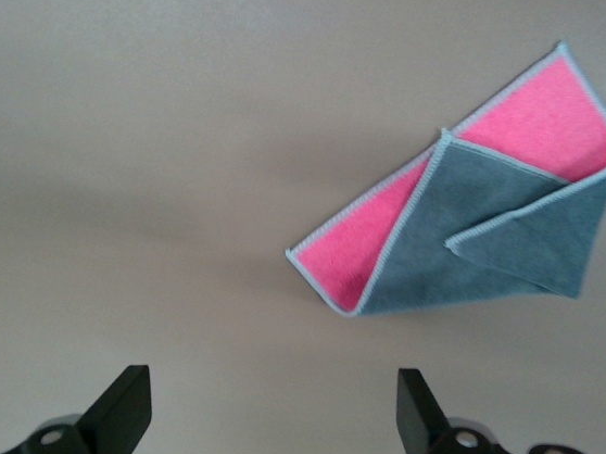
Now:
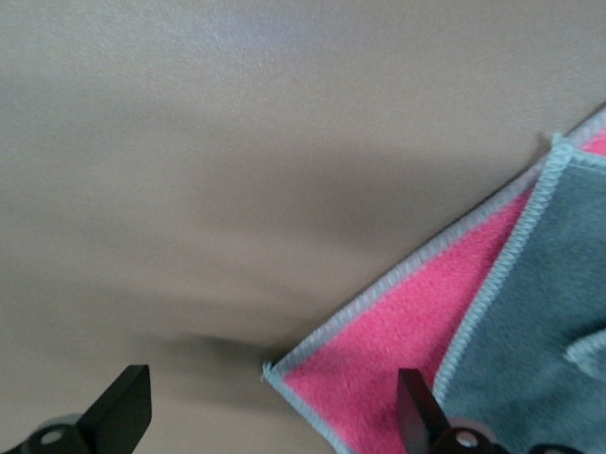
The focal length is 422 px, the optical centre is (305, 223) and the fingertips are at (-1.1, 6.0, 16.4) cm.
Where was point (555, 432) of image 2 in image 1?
[442, 289]
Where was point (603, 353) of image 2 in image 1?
[462, 243]
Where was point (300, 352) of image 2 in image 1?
[306, 242]
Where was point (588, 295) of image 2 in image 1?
[457, 213]
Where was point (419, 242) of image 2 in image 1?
[372, 183]
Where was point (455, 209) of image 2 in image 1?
[392, 165]
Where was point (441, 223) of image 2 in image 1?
[384, 172]
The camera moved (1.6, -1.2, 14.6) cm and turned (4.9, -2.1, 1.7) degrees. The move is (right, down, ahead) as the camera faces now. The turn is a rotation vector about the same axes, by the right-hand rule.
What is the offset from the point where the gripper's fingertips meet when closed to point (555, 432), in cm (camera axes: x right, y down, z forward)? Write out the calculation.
In image 1: (442, 289)
Lens distortion: small
Without the rotation = (442, 289) rotated by (-4.9, 2.1, -1.7) degrees = (464, 323)
Shift in y = 323 - 432 = -109 px
Pixels from centre = 323 - 223 = 100 px
Depth = (focal length * move down - pixels from centre * move ahead) / shift = (422 * (-1.2) - 100 * 14.6) / (-109) = (-506.4 - 1460) / (-109) = -1966.4 / (-109) = 18.0 cm
Right of the camera: about 10.8 cm
Down from the camera: about 9.0 cm
Offset = (right, down, depth) - fingertips = (10.8, 9.0, 18.0) - (-1.1, 6.0, 16.4) = (11.9, 3.0, 1.6) cm
If I closed now, would that point be between the fingertips? no
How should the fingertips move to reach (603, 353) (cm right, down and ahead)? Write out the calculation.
In image 1: (462, 243)
Lens distortion: small
Without the rotation = (462, 243) rotated by (-4.9, 2.1, -1.7) degrees = (482, 275)
Shift in x = 482 - 603 = -121 px
Pixels from centre = 482 - 305 = 177 px
Depth = (focal length * move right - pixels from centre * move ahead) / shift = (422 * 1.6 - 177 * 14.6) / (-121) = (675.2 - 2584.2) / (-121) = -1909 / (-121) = 15.8 cm
Right of the camera = (x - centre x) * depth / focal length = (603 - 305) * 15.8 / 422 = 11.2 cm
Down from the camera = (y - centre y) * depth / focal length = (353 - 223) * 15.8 / 422 = 4.9 cm
Offset = (right, down, depth) - fingertips = (11.2, 4.9, 15.8) - (-1.1, 6.0, 16.4) = (12.3, -1.1, -0.6) cm
If I closed now, would that point be between the fingertips? no
